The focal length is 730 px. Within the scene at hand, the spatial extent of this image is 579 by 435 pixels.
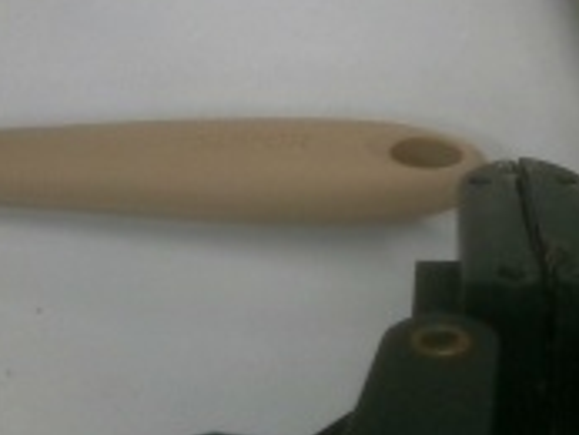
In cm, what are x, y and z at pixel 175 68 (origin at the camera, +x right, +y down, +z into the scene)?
(-2.6, -3.5, 17.9)

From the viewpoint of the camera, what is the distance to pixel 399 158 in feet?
0.45

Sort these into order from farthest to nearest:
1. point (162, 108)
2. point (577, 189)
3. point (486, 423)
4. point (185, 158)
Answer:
point (162, 108) → point (185, 158) → point (577, 189) → point (486, 423)

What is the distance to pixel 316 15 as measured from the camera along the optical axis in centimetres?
17.2

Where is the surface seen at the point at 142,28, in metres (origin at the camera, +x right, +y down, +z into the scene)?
(-0.034, -0.046, 0.184)

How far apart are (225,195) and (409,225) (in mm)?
39

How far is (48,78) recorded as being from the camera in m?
0.19

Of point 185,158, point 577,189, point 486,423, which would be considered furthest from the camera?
point 185,158

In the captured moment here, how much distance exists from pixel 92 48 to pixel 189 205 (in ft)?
0.19

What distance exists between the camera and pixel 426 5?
16.5cm

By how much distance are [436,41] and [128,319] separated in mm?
91

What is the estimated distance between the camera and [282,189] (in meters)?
0.14

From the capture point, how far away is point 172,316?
0.17m

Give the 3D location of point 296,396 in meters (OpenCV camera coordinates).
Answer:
(0.002, 0.036, 0.154)

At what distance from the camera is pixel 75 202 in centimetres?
16.3

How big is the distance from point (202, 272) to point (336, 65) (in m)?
0.06

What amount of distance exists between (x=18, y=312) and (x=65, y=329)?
12 mm

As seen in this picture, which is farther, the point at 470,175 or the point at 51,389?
the point at 51,389

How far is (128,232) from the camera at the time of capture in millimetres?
172

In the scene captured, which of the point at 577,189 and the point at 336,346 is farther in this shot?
the point at 336,346

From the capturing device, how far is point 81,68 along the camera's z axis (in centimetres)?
18.5

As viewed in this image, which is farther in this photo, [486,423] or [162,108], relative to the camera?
[162,108]

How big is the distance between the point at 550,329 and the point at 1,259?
0.14 metres
